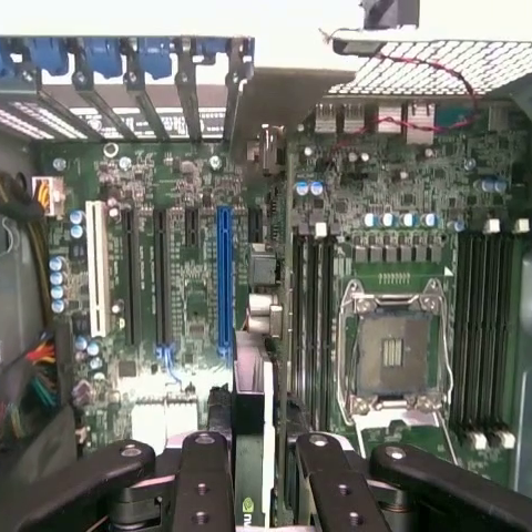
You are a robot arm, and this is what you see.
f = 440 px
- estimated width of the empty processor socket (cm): 4.9
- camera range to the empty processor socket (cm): 30.2
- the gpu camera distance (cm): 12.4
